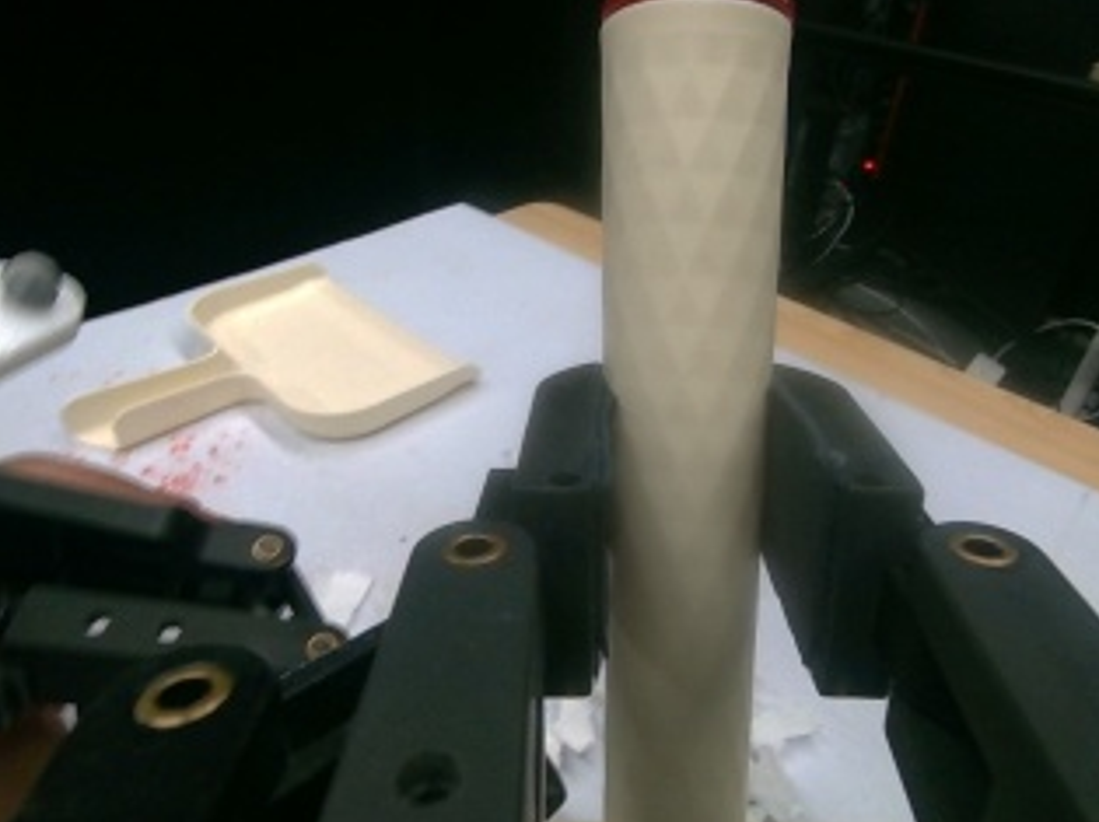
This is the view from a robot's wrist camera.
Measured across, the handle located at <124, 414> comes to 2.9 cm.
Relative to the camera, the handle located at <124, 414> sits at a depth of 36.8 cm.
